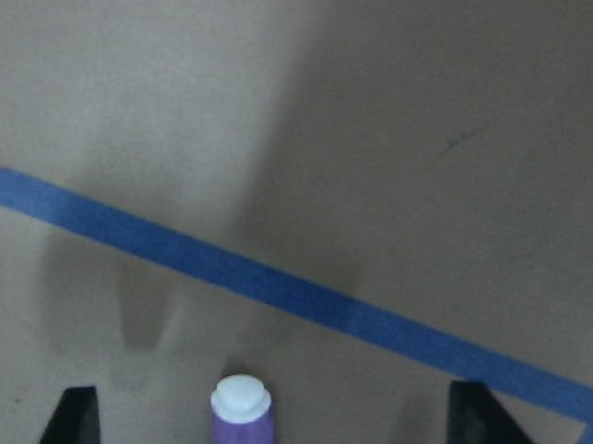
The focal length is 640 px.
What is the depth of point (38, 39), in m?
0.149
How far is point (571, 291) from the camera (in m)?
0.159
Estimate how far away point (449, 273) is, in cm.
15.9
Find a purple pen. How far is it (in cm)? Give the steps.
Pixel: (239, 399)
Endpoints: (213, 441), (274, 437)
Span in the image = √((274 - 213)² + (441 - 437)²) = 61 px
Physical span ≈ 1.5 cm
Depth = focal length · physical span / span in the image = 640 · 1.5 / 61 = 15.7 cm
